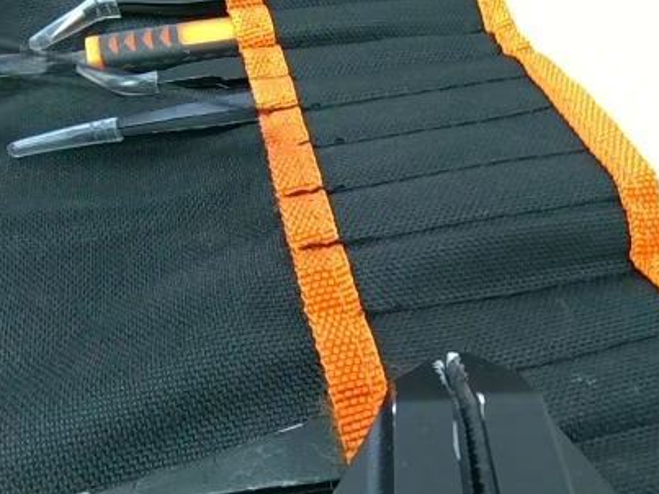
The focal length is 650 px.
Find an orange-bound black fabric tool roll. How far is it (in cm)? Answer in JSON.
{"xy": [89, 318], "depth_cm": 11.8}
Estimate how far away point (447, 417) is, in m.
0.076
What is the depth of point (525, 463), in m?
0.068
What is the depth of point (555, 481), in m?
0.066
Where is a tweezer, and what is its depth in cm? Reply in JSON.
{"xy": [228, 110], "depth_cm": 15.4}
